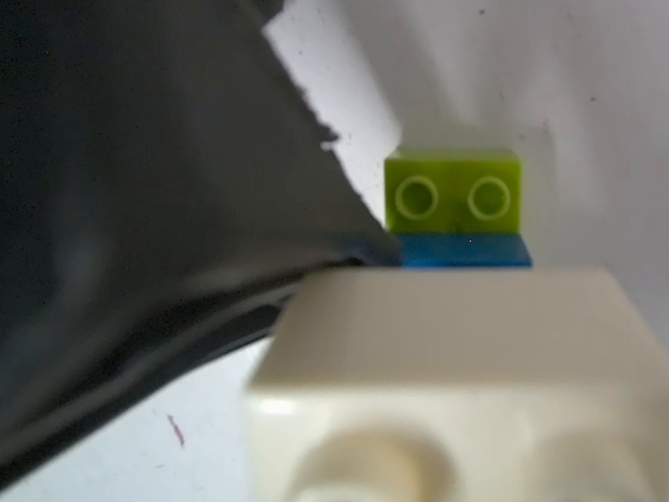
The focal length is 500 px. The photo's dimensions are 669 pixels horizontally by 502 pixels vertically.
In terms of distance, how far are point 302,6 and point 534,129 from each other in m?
0.066

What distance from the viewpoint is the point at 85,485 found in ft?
0.583

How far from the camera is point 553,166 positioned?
0.395ft

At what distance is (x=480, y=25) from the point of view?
0.115m

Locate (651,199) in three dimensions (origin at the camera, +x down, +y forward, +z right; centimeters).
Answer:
(-1.2, 11.7, 8.4)

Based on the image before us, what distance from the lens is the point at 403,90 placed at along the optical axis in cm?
12.4

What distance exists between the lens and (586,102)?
0.114 meters

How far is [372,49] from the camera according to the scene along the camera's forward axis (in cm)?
12.3

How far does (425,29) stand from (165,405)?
0.125 metres

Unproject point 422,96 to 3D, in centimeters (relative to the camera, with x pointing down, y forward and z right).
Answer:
(-3.7, 12.3, 2.3)

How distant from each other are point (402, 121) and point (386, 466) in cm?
9.2

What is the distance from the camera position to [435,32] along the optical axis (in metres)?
0.118

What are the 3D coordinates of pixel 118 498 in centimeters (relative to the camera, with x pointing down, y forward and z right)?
(6.9, 17.7, -6.2)

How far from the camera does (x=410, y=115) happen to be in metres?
0.125

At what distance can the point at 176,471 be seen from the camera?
0.170 metres
